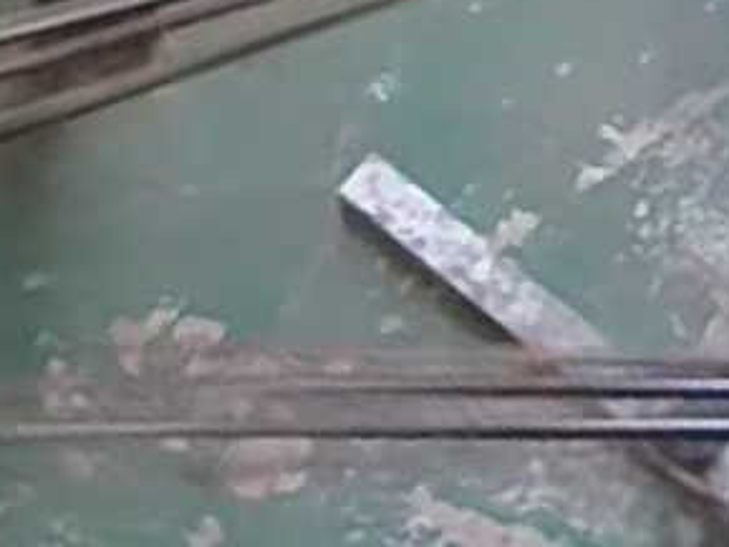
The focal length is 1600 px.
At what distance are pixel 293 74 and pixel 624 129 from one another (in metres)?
0.335

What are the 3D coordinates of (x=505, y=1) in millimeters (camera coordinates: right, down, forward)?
(141, -273, 1592)

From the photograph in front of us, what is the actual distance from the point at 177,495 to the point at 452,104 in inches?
18.22

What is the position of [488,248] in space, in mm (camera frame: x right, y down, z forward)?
(120, -24, 1555)

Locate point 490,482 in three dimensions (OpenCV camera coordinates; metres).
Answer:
(0.119, 0.197, 1.514)

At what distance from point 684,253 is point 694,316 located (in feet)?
0.210

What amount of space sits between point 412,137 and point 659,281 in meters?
0.284

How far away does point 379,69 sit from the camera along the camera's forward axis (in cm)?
159.5

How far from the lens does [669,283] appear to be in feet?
5.163

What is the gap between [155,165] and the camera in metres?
1.577

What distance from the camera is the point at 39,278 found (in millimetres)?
1587

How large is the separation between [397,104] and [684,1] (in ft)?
1.016

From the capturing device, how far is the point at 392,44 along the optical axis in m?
1.597

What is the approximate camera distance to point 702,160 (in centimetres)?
158.8

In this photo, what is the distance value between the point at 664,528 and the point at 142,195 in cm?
59.4

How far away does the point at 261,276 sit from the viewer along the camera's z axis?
61.98 inches

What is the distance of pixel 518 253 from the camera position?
1.569 metres

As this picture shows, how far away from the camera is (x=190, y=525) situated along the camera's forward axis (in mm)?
1498
